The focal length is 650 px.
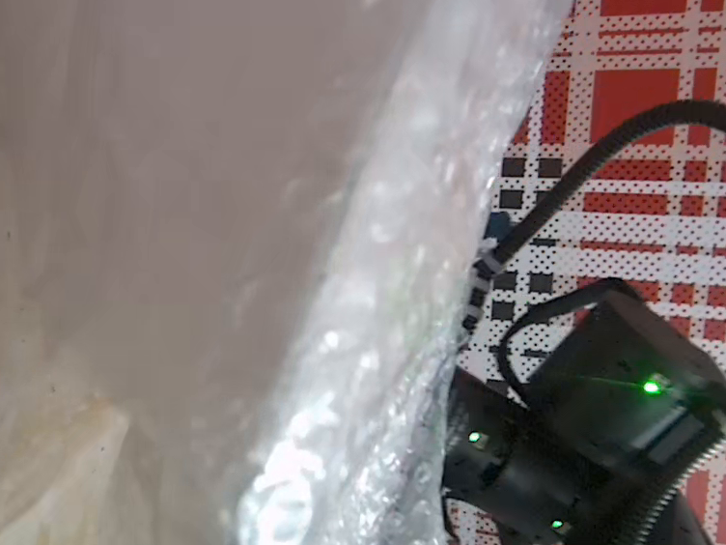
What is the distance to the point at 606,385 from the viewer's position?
1.106 feet

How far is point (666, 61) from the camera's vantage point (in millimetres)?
705

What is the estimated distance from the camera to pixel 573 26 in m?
0.71

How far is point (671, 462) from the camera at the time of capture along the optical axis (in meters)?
0.34

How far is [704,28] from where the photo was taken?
0.70 metres
